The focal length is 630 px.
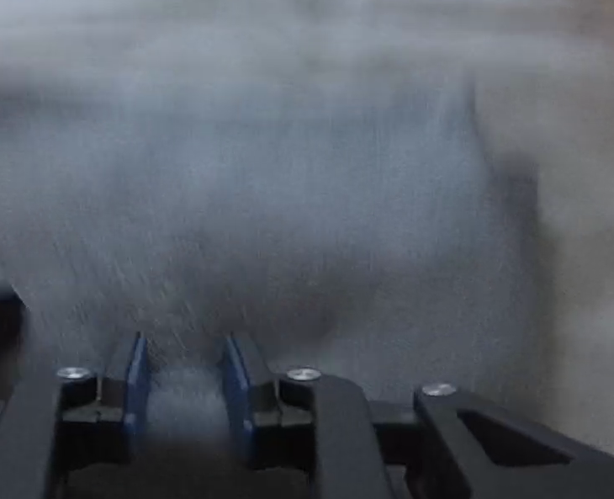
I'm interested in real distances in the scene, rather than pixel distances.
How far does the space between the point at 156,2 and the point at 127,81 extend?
10.0cm

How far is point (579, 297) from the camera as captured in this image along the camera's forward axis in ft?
0.724

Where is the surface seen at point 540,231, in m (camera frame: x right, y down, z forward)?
(0.096, -0.006, 0.243)

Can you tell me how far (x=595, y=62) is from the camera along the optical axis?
0.329 m

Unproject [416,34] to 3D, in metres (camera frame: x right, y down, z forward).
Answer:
(0.069, -0.125, 0.352)

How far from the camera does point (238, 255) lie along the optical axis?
0.203 metres

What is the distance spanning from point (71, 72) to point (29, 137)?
96 millimetres

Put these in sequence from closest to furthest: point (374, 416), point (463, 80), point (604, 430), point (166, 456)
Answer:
1. point (374, 416)
2. point (166, 456)
3. point (604, 430)
4. point (463, 80)

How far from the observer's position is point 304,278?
19.8cm

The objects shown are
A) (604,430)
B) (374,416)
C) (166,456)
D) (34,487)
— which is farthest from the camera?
(604,430)

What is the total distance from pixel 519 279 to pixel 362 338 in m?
0.063

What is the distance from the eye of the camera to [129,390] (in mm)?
101

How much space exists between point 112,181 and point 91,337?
0.074 metres

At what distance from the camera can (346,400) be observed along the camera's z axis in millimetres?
93

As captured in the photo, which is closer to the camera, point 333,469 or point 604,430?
point 333,469

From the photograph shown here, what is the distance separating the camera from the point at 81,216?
0.702 feet

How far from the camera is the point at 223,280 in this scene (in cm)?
19.6

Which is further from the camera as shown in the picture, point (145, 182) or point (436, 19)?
point (436, 19)

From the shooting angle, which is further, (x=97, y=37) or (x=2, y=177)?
(x=97, y=37)

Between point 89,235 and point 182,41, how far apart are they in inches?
7.31

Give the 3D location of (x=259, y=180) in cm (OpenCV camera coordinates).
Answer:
(-1.7, -2.5, 23.0)

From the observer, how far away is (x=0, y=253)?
0.203 m

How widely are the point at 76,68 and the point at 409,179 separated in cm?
21.4
